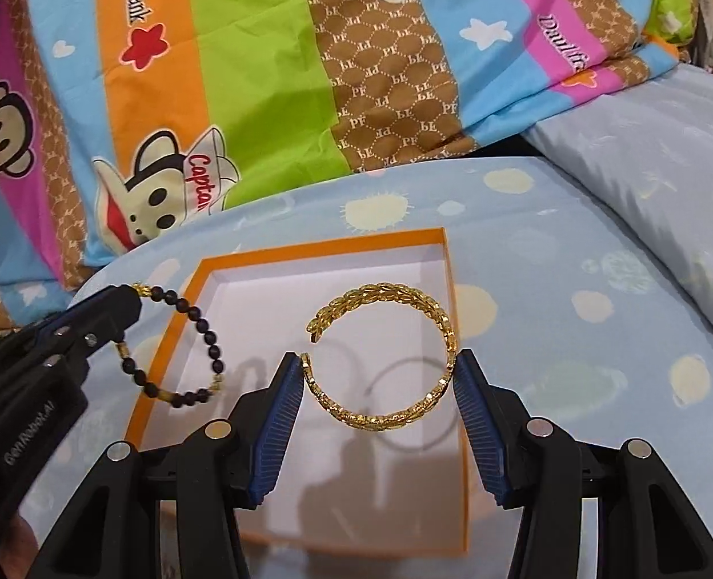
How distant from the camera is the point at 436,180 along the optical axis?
1.111ft

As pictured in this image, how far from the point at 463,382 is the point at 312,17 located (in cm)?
41.8

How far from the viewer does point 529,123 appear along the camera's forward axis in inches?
12.71

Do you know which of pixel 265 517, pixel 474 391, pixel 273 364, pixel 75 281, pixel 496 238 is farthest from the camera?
pixel 75 281

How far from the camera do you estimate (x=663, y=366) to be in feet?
0.506

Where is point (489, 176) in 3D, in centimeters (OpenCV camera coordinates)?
(13.5, -11.5, 32.9)

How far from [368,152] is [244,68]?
18.3 cm

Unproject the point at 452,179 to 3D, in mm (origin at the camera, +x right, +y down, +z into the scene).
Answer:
(96, -111, 335)

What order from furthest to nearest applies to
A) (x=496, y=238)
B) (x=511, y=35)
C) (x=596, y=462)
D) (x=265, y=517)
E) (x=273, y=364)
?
(x=511, y=35)
(x=496, y=238)
(x=273, y=364)
(x=265, y=517)
(x=596, y=462)

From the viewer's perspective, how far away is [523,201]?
29.2 cm

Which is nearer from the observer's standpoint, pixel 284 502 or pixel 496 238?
pixel 284 502

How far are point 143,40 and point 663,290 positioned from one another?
0.606 meters

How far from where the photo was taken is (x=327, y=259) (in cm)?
27.7

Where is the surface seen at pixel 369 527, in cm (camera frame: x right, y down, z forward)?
(0.4, 12.2, 15.2)

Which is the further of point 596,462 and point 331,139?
point 331,139

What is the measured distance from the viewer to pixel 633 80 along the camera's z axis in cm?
32.8

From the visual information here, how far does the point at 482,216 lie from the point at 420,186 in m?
0.077

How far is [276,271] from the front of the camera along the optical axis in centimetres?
29.1

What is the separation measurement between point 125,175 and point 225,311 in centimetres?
24.8

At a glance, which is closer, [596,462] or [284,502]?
[596,462]

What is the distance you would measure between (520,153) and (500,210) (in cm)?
12.7

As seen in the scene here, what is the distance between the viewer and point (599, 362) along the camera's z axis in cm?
17.4

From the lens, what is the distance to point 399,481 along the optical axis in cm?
16.6
